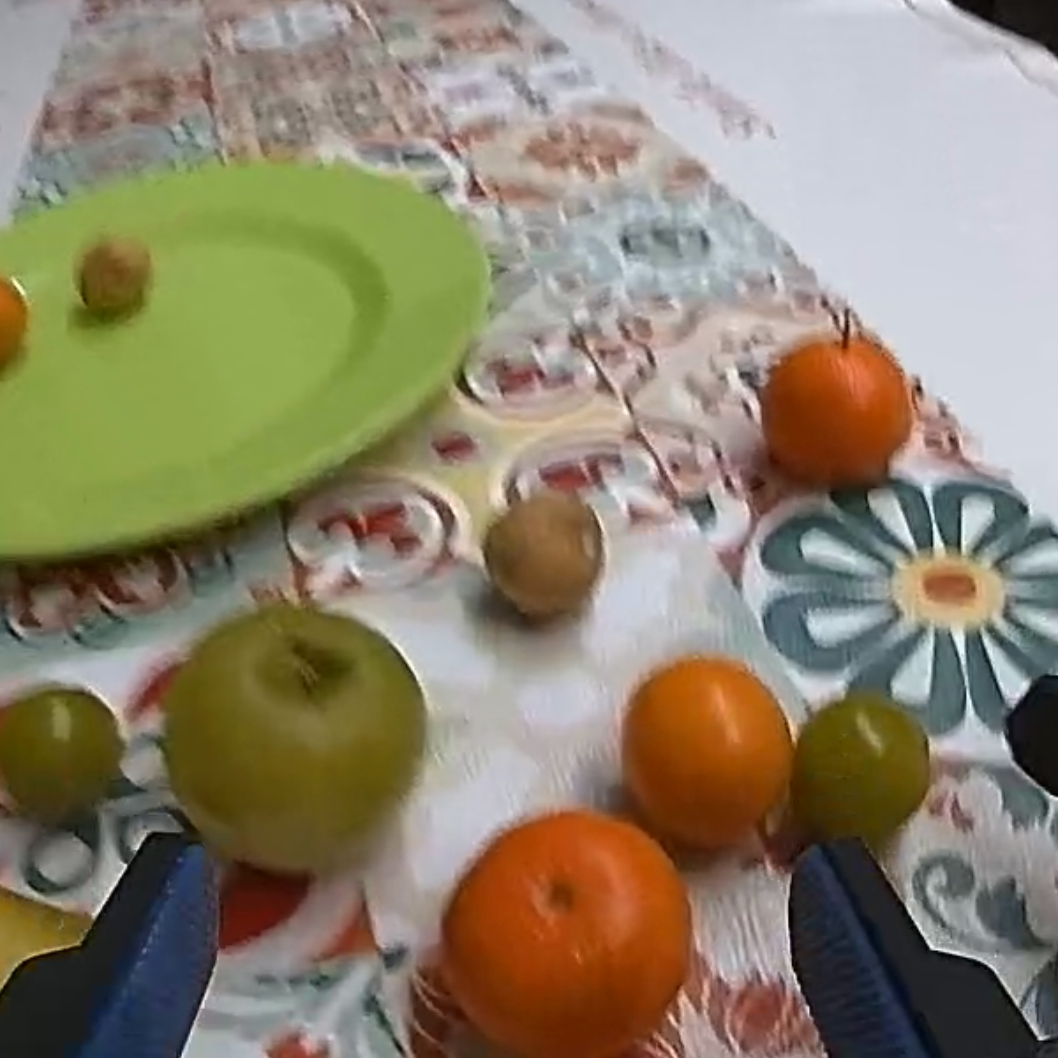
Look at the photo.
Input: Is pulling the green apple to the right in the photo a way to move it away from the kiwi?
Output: no
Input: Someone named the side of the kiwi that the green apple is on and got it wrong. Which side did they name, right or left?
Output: right
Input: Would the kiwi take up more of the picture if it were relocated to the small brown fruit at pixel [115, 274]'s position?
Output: no
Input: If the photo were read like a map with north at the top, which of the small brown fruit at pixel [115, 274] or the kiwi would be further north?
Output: the small brown fruit
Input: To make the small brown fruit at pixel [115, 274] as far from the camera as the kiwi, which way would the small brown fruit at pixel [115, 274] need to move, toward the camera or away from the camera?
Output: toward the camera
